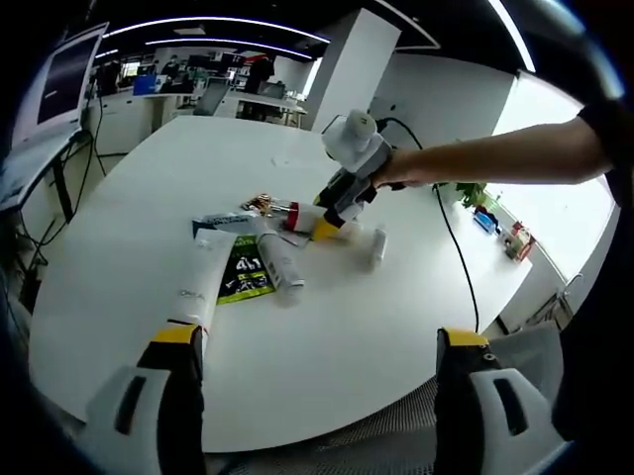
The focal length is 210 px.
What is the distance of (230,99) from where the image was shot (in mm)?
1732

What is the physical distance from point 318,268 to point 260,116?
3391mm

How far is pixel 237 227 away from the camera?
30.2 centimetres

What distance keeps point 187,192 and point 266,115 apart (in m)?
3.162

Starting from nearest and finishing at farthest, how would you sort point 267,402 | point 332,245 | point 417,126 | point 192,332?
point 192,332 < point 267,402 < point 332,245 < point 417,126

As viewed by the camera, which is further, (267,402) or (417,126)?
(417,126)

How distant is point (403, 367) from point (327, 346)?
10.6 centimetres

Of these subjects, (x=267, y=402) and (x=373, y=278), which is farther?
(x=373, y=278)

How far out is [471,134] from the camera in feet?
6.241

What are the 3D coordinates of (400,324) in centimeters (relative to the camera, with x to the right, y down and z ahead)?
(11.5, 12.5, 26.7)

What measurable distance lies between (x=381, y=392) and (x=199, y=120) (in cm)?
109.3

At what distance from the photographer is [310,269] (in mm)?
296

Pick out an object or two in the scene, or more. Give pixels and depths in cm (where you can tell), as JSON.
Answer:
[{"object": "gold packet", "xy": [259, 203], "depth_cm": 37.3}, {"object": "white bottle", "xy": [292, 214], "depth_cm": 32.4}, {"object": "green-and-black sachet", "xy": [243, 274], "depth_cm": 24.5}, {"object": "white round table", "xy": [140, 167]}, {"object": "large white tube", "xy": [203, 278], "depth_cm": 19.5}, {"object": "black cable", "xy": [456, 247]}]

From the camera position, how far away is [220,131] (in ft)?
2.166

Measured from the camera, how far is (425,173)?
9.72 inches

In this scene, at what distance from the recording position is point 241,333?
19.1 cm

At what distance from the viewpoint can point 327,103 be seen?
8.071ft

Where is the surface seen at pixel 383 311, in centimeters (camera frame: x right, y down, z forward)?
(9.0, 10.6, 27.7)
